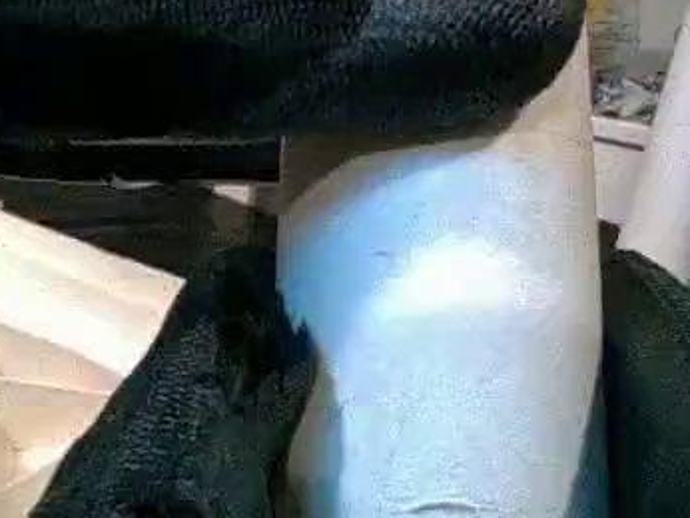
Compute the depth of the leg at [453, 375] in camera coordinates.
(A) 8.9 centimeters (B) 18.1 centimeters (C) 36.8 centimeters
A
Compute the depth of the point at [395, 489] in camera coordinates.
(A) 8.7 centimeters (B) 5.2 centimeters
A
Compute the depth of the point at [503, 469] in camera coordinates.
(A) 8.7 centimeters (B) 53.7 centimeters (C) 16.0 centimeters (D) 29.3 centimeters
A
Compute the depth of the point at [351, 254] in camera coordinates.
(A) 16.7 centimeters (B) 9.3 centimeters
B
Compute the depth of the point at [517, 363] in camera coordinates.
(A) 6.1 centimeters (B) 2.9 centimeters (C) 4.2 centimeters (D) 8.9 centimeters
D
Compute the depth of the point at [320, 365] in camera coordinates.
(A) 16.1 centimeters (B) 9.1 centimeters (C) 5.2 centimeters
B
